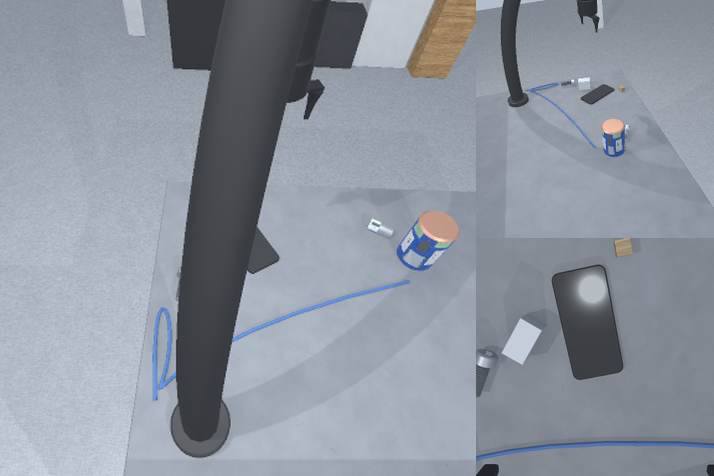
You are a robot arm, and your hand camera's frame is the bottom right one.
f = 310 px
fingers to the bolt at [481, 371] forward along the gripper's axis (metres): 0.287
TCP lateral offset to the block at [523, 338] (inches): left: 3.3
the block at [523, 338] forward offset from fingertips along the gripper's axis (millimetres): 264
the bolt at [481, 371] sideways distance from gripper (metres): left: 0.148
